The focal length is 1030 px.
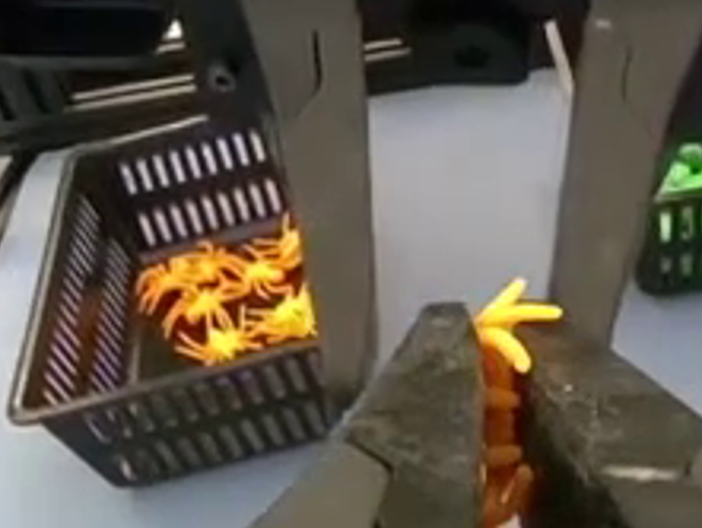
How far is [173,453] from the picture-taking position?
33.0 centimetres

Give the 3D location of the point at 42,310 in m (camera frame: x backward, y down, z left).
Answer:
(-0.345, 0.015, 0.101)

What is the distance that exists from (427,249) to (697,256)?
11.1 centimetres

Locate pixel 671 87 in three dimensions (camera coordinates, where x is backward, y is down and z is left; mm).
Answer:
(-133, -23, -42)

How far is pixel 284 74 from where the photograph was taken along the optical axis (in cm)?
13.7

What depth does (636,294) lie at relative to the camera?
0.362m

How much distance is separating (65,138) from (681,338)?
1.116 feet

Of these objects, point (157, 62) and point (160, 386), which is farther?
point (157, 62)

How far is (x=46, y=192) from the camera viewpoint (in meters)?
0.516

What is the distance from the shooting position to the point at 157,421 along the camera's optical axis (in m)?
0.316

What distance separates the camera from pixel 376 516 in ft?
0.212

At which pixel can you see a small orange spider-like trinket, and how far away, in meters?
(509, 313), 0.101 meters

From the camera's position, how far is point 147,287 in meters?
0.418

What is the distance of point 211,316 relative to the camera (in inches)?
15.62

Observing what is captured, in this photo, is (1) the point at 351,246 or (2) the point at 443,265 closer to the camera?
(1) the point at 351,246

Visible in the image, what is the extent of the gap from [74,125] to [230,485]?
0.268 meters

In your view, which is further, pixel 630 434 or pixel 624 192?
pixel 624 192

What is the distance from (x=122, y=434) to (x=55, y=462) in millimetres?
61
